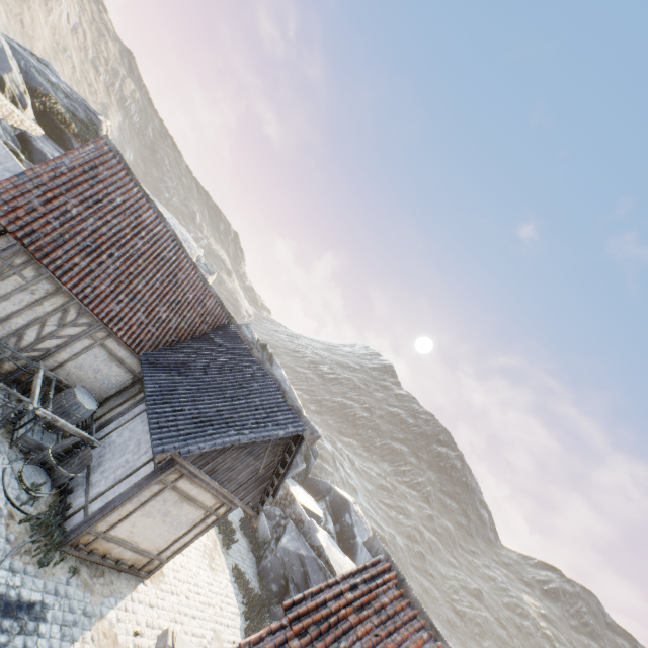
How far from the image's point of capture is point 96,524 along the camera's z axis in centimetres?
746

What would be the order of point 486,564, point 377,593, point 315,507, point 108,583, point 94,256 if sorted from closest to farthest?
point 377,593
point 108,583
point 94,256
point 315,507
point 486,564

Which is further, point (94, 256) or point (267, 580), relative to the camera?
point (267, 580)

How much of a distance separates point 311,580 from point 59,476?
1344cm

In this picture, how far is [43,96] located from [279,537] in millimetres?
31609

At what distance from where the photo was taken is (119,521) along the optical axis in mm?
7758

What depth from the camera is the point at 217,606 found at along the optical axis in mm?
11273

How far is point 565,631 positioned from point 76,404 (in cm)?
10579

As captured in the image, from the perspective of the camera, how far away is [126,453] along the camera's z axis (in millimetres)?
8703

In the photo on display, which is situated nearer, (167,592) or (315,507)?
(167,592)

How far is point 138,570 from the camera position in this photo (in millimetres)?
8781

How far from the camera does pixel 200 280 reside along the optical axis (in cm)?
1316

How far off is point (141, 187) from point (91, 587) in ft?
36.7

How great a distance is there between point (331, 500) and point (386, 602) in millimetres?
24451

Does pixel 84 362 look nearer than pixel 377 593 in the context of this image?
No

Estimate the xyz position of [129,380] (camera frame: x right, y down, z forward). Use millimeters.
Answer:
(-6392, 1843, 10625)

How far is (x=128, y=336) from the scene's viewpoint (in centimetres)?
1002

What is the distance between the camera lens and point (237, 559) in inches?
590

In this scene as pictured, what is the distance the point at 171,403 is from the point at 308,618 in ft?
18.8

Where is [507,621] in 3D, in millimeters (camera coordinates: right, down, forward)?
(32542, 52624, 57375)

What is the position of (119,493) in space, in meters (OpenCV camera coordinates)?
(-4.88, 4.05, 7.75)

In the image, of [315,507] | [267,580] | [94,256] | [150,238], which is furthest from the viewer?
[315,507]

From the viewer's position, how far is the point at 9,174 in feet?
38.2
